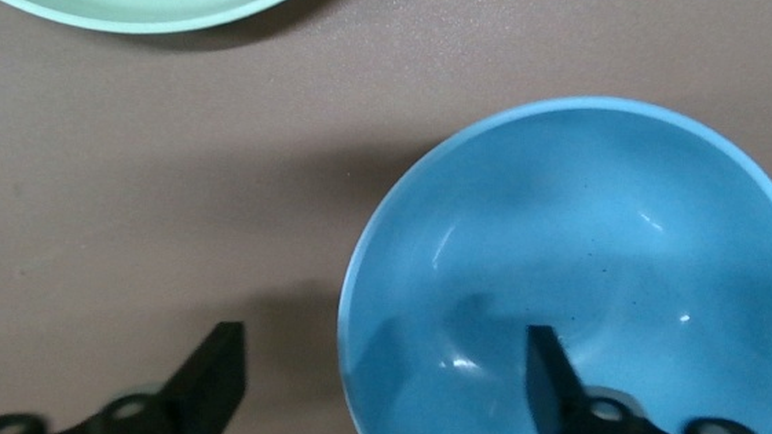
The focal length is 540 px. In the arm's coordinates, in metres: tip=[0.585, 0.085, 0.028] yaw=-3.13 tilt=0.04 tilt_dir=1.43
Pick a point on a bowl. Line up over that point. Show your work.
Bowl: at (603, 219)
Where the gripper would land: (386, 341)
Offset right in the picture ≈ 0.072 m
Offset up in the picture ≈ 0.032 m
Picture right, in the arm's axes = (cos(yaw), sin(yaw)) = (cos(-3.13), sin(-3.13)) = (-1.000, -0.012)
Picture up, in the arm's axes = (-sin(yaw), cos(yaw)) = (0.012, -1.000)
Move = offset right · picture right + offset up · picture up = 0.072 · (-1.000, -0.012) + 0.032 · (0.012, -1.000) = (-0.072, -0.033) m
Goal = tip + move = (0.585, 0.085) + (-0.072, -0.033) = (0.513, 0.052) m
Length of the move = √((-0.072)² + (-0.033)²) = 0.079 m
Lined up before the move (within 0.02 m)? 0.079 ≥ 0.02, so no
